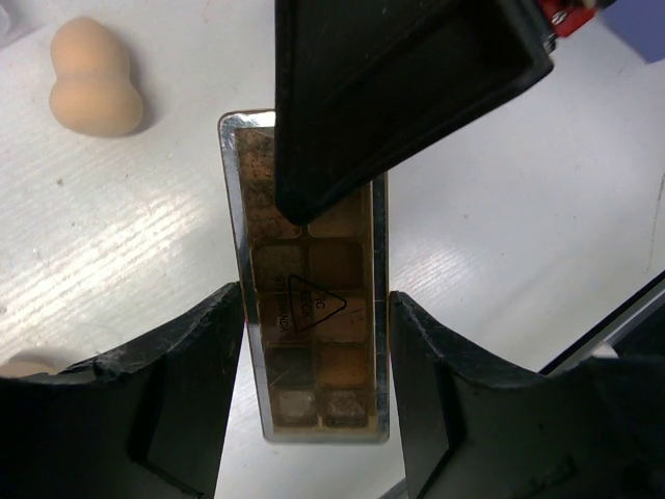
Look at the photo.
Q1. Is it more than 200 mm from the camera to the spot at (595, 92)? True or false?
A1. true

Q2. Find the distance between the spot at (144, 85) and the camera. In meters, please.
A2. approx. 0.221 m

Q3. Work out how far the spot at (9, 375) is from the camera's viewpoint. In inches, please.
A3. approx. 8.0 in

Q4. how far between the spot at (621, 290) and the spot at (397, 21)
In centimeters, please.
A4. approx. 33.0 cm

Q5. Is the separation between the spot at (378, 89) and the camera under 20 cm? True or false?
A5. true

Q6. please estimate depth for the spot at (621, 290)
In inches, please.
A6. approx. 12.7 in

